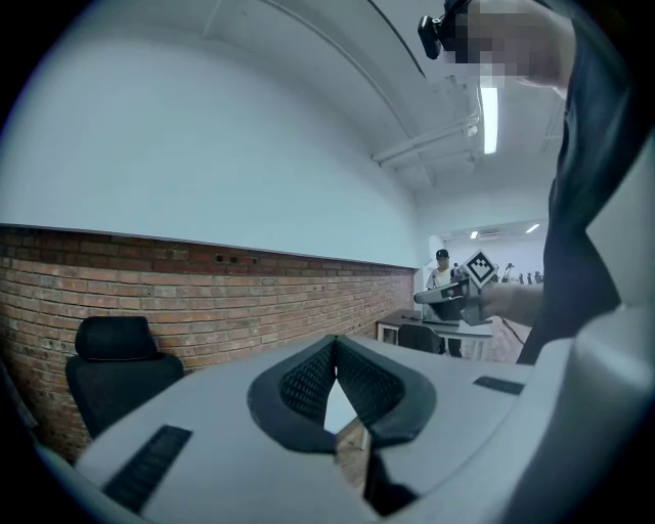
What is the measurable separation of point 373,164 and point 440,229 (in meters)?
2.058

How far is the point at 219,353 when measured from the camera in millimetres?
642

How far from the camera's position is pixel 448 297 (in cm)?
29.9

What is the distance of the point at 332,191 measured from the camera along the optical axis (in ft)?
3.783

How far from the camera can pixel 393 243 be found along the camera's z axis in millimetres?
1932

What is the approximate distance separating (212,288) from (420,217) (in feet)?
11.940

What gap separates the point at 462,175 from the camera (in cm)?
242.1

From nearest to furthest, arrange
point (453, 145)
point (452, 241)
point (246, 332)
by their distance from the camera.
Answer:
point (246, 332)
point (453, 145)
point (452, 241)

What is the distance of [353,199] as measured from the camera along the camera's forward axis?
136.2cm

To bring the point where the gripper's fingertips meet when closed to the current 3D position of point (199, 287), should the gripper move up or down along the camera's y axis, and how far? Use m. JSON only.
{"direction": "down", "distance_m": 0.076}

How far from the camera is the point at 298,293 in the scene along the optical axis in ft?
3.409

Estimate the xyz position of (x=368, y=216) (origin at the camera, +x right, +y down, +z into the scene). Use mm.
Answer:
(418, -460, 1534)

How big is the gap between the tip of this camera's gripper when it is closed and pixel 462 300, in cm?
34.9

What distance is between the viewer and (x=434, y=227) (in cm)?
281.3

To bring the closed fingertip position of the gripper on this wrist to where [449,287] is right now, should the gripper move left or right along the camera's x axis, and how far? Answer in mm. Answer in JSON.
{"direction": "right", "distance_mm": 271}

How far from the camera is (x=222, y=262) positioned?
28.30 inches

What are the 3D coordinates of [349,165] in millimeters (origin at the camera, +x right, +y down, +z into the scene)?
(208, -946, 1377)

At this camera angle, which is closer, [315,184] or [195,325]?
[195,325]

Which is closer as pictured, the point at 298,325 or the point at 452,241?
the point at 298,325

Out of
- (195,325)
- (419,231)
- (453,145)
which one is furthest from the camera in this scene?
(419,231)

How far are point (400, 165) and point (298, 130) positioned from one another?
7.268 feet

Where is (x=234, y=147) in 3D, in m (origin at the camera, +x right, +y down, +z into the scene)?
(-0.497, -0.603, 0.640)

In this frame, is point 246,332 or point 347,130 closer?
point 246,332

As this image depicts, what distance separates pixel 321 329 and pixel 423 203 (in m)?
3.348

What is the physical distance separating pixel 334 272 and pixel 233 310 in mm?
811

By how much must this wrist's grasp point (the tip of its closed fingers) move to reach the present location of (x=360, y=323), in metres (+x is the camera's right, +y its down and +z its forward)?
(0.327, 0.601, 1.408)

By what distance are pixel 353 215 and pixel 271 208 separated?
0.768 m
